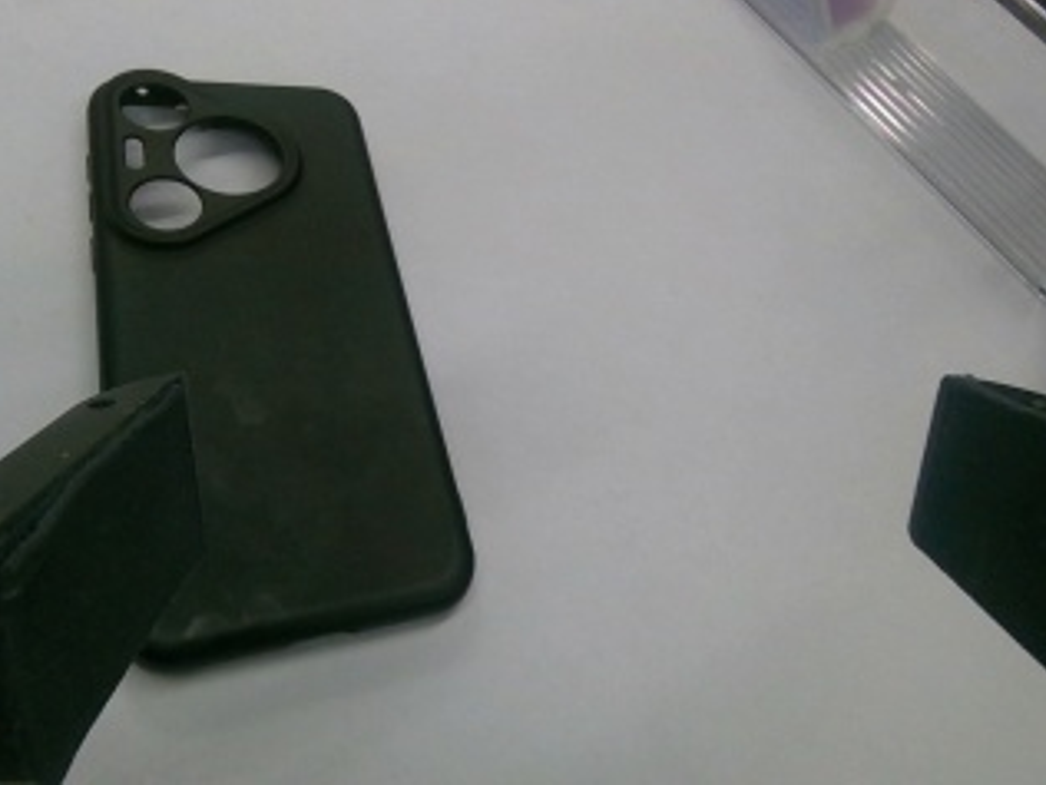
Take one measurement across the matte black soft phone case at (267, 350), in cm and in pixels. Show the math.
Actual span ~ 7.5 cm
Edges: (103, 376), (410, 328)
Span in pixels = sqrt((410 - 103)**2 + (376 - 328)**2) = 311 px
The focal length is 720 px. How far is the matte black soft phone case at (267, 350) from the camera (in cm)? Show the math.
Depth = focal length * actual span / span in pixels = 720 * 7.5 / 311 = 17.4 cm
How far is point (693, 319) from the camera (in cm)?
23.8
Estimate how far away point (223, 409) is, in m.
0.17
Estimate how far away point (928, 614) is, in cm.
20.9
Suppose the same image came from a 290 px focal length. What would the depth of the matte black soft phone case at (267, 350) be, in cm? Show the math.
Depth = focal length * actual span / span in pixels = 290 * 7.5 / 311 = 7.0 cm
